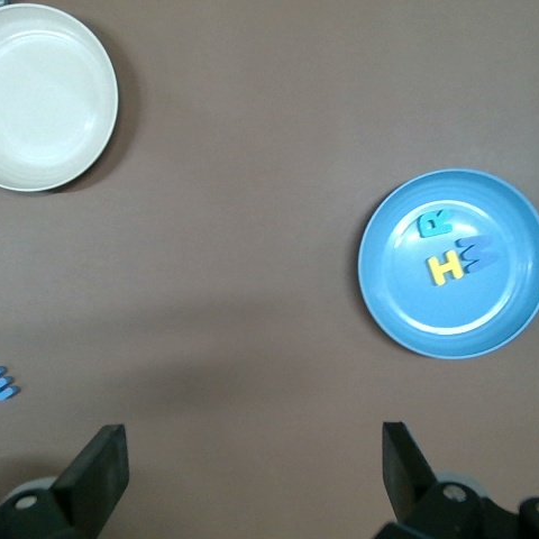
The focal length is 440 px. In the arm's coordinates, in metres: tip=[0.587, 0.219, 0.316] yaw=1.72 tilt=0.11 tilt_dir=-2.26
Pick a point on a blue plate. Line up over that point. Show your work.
Blue plate: at (455, 252)
Going straight down, the gripper lands at: (292, 314)
Offset right in the picture ≈ 0.177 m
Offset up in the picture ≈ 0.067 m
Picture right, in the arm's axes = (cos(yaw), sin(yaw)) = (cos(1.72), sin(1.72)) = (-0.149, 0.989)
Picture up, in the arm's axes = (-sin(yaw), cos(yaw)) = (-0.989, -0.149)
Move = offset right × picture right + offset up × picture up = 0.177 × (-0.149, 0.989) + 0.067 × (-0.989, -0.149) = (-0.093, 0.165) m
Target = tip + move = (0.587, 0.219) + (-0.093, 0.165) = (0.494, 0.384) m
Length of the move = √((-0.093)² + 0.165²) = 0.189 m
Lined up before the move (within 0.02 m)? 0.189 ≥ 0.02, so no
